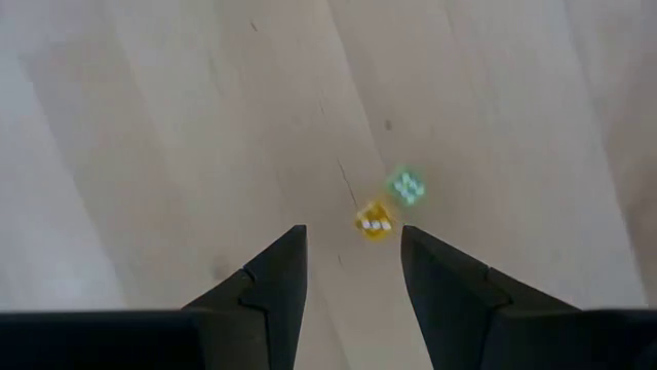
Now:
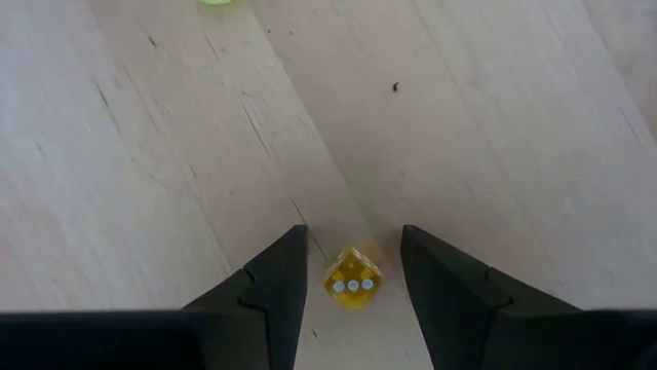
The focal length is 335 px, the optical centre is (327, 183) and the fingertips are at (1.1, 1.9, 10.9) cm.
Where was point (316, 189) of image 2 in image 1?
[355, 155]
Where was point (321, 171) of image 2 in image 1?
[361, 142]
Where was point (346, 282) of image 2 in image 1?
[370, 222]
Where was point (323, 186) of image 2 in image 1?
[360, 153]
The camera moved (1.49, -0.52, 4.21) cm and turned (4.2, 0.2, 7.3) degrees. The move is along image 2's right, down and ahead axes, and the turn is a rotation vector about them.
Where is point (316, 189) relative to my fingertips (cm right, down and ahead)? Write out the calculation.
In image 1: (355, 155)
Lens distortion: small
Corrected for the turn = (355, 155) rotated by (-4.2, -0.2, -7.3) degrees = (352, 176)
Disparity in x = 352 - 316 = 36 px
Pixels from centre = 352 - 327 = 25 px
Depth = (focal length * move right - pixels from centre * move ahead) / disparity = (335 * 1.49 - 25 * 4.21) / 36 = (499.15 - 105.25) / 36 = 393.9 / 36 = 10.9 cm
Right of the camera = (x - centre x) * depth / focal length = (316 - 327) * 10.9 / 335 = -0.4 cm
Down from the camera = (y - centre y) * depth / focal length = (189 - 183) * 10.9 / 335 = 0.2 cm
Offset = (right, down, depth) - fingertips = (-0.4, 0.2, 10.9) - (1.1, 1.9, 10.9) = (-1.5, -1.7, 0.0) cm
Would the fingertips close on that exact spot? maybe
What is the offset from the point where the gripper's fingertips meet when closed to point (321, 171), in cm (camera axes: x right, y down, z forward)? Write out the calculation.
In image 1: (361, 142)
Lens distortion: small
Corrected for the turn = (361, 142) rotated by (-4.2, -0.2, -7.3) degrees = (356, 163)
Disparity in x = 356 - 321 = 35 px
Pixels from centre = 356 - 327 = 29 px
Depth = (focal length * move right - pixels from centre * move ahead) / disparity = (335 * 1.49 - 29 * 4.21) / 35 = (499.15 - 122.09) / 35 = 377.06 / 35 = 10.8 cm
Right of the camera = (x - centre x) * depth / focal length = (321 - 327) * 10.8 / 335 = -0.2 cm
Down from the camera = (y - centre y) * depth / focal length = (171 - 183) * 10.8 / 335 = -0.4 cm
Offset = (right, down, depth) - fingertips = (-0.2, -0.4, 10.8) - (1.1, 1.9, 10.9) = (-1.3, -2.3, -0.1) cm
Would the fingertips close on that exact spot? no
